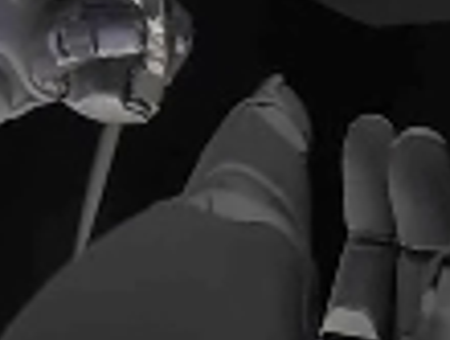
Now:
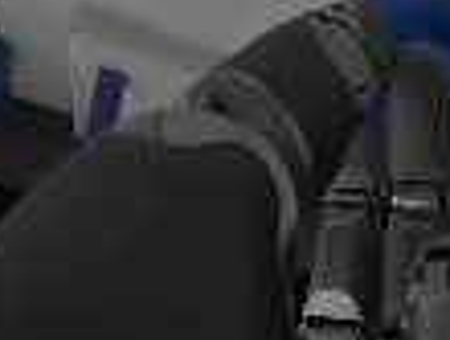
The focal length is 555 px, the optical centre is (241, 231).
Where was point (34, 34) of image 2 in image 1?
out of view
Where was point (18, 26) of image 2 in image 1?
out of view
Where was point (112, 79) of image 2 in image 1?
out of view
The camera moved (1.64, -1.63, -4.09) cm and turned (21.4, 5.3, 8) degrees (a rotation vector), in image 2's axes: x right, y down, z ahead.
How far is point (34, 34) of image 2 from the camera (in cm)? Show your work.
Match in image 1: out of view, so can't triangulate
Estimated depth ~ 29.8 cm
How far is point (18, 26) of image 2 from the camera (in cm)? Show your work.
Match in image 1: out of view, so can't triangulate
Estimated depth ~ 29.1 cm
